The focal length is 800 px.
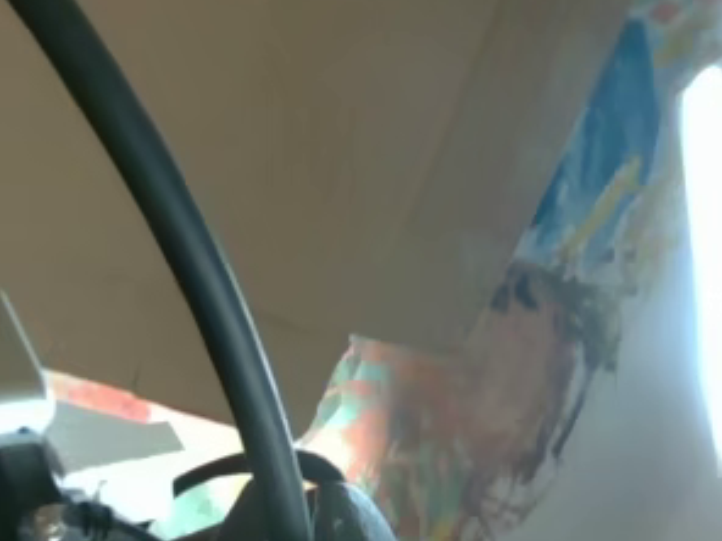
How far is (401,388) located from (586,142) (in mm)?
1058

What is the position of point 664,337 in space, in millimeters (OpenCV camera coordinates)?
(1070, 234, 2894)

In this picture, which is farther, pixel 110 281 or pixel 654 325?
pixel 654 325

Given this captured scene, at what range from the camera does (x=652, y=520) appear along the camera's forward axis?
9.715 ft

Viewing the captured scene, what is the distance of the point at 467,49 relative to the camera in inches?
33.36

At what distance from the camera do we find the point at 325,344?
3.104ft

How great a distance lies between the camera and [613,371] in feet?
9.574

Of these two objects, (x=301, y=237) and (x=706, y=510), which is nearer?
(x=301, y=237)

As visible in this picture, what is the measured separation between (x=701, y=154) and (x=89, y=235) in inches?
79.93

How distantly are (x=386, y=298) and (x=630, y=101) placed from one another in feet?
6.535

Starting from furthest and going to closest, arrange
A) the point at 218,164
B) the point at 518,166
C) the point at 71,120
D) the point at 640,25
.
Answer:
1. the point at 640,25
2. the point at 518,166
3. the point at 218,164
4. the point at 71,120

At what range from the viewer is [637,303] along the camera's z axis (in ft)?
9.359

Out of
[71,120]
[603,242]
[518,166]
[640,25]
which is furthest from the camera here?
[603,242]

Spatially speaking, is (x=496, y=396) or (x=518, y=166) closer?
(x=518, y=166)

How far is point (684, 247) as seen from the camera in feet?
9.231

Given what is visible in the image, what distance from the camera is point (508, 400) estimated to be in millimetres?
2914

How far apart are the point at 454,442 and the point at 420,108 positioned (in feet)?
7.370

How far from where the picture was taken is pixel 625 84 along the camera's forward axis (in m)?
2.618

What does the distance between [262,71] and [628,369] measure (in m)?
2.422

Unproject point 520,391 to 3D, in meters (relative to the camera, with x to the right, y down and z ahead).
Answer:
(0.566, 0.429, 2.906)

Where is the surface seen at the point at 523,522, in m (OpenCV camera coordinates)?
(0.610, 0.958, 3.100)

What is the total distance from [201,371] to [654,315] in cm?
230.8

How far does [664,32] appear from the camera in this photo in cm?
258.1
